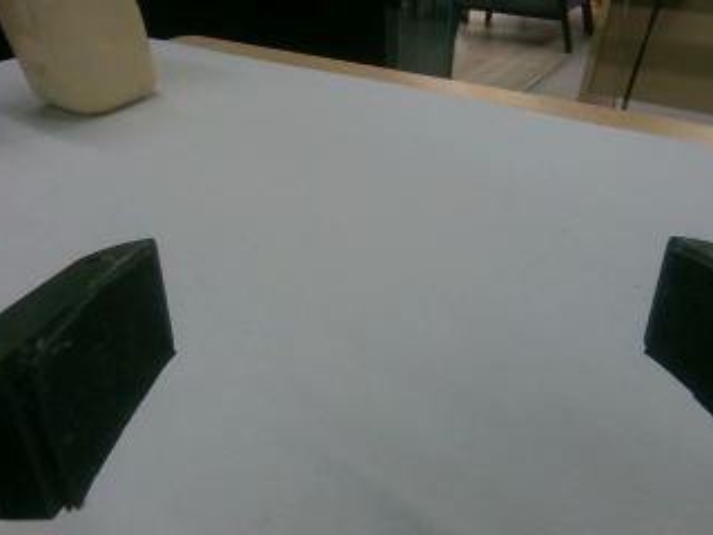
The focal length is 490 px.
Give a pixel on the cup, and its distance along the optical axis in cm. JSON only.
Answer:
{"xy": [79, 52], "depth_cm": 37.5}

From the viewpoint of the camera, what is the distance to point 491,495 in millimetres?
148

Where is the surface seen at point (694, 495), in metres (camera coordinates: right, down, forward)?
(0.104, 0.070, 0.144)

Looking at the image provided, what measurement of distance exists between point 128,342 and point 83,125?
38.9cm

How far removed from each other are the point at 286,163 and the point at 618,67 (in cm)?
140.5

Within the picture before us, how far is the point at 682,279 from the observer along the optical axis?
0.080 metres

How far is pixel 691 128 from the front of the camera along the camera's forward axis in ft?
1.332

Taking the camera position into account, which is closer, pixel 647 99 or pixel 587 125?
pixel 587 125

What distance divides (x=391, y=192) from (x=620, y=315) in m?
0.146

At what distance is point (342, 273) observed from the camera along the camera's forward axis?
237 millimetres

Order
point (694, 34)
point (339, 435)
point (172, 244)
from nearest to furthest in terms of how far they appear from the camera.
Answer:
point (339, 435)
point (172, 244)
point (694, 34)

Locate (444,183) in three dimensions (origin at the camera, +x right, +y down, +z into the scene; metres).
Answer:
(0.055, -0.052, 0.302)

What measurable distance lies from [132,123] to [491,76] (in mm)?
2645

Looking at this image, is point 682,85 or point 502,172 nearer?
point 502,172

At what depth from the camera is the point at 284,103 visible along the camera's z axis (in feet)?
1.387

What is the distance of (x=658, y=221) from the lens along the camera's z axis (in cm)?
26.0

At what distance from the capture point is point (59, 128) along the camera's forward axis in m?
0.394

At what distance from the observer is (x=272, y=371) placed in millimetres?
192
